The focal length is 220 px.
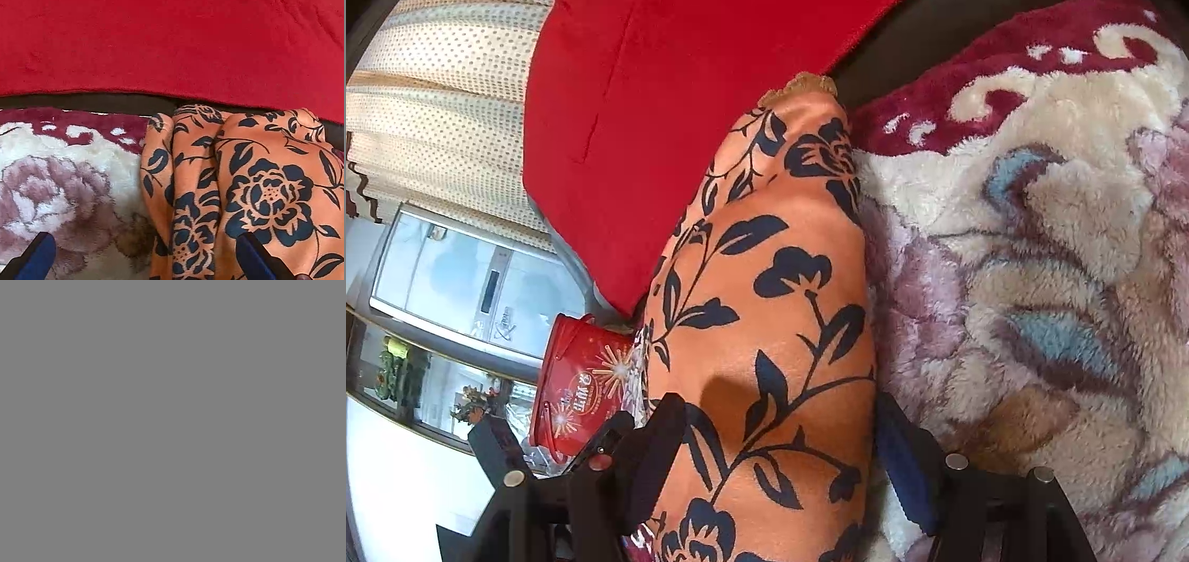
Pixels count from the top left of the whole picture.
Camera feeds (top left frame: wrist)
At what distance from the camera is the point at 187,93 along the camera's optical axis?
1.212 feet

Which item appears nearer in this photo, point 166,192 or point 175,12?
point 166,192

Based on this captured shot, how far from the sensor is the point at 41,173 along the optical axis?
0.704 ft

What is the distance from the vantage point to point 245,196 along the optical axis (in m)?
0.156

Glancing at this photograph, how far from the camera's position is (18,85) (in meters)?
0.329

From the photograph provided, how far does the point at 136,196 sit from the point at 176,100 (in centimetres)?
19.8

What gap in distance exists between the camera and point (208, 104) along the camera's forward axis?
1.245 feet

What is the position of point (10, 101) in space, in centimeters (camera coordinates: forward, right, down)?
(33.0, -30.2, -8.7)

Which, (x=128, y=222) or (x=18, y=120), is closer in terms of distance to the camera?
(x=128, y=222)

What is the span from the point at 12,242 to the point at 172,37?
378 millimetres

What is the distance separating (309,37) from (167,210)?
0.467 m

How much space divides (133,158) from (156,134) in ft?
0.206

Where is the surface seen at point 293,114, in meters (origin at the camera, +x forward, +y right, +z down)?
(0.256, 0.160, -0.038)

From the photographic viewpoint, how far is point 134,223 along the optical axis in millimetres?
206

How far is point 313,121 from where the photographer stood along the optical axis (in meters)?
0.263

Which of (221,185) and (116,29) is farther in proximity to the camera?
(116,29)

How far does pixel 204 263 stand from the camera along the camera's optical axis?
12.7 centimetres
